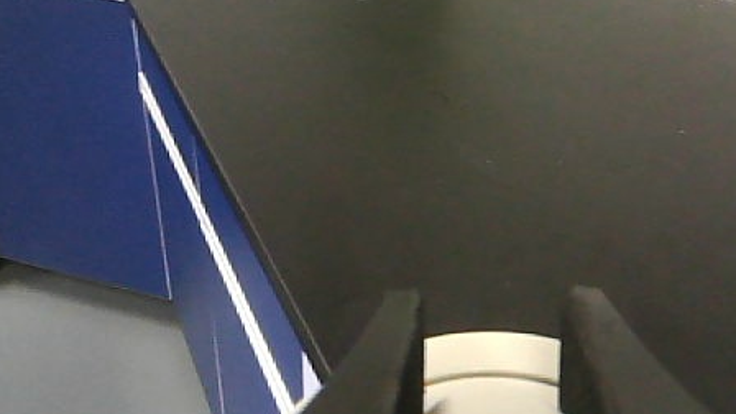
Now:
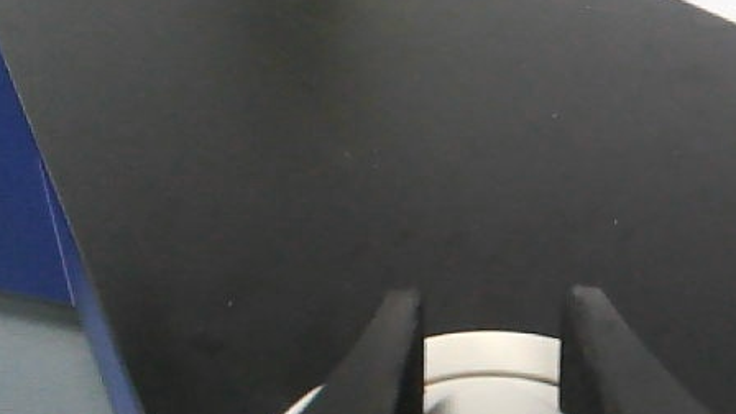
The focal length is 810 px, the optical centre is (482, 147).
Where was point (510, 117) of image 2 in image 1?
[636, 131]
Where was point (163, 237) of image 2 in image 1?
[327, 228]
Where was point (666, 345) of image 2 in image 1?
out of view
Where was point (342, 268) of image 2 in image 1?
[495, 266]
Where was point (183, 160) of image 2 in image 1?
[335, 158]
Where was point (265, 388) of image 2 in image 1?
hidden
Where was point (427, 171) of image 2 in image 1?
[564, 179]
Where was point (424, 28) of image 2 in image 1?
[544, 43]
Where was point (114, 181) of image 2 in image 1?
[276, 174]
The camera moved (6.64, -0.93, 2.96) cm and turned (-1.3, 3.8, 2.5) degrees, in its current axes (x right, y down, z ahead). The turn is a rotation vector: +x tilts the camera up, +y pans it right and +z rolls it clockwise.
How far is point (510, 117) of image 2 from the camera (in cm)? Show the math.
Same point in image 1: (636, 131)
Lens distortion: small
Corrected for the turn = (636, 131) rotated by (1.3, -3.8, -2.5) degrees = (580, 107)
Shift in x = 580 − 510 = 70 px
Pixels from centre = 580 − 482 = 98 px
Depth = (focal length × move right − pixels from centre × move ahead) / shift = (810 × 6.64 − 98 × 2.96) / 70 = (5378.4 − 290.08) / 70 = 5088.32 / 70 = 72.7 cm
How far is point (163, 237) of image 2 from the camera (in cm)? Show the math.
Same point in image 1: (327, 228)
Lens distortion: small
Corrected for the turn = (327, 228) rotated by (1.3, -3.8, -2.5) degrees = (274, 218)
Shift in x = 274 − 163 = 111 px
Pixels from centre = 274 − 482 = -208 px
Depth = (focal length × move right − pixels from centre × move ahead) / shift = (810 × 6.64 − (-208) × 2.96) / 111 = (5378.4 − (-615.68)) / 111 = 5994.08 / 111 = 54.0 cm
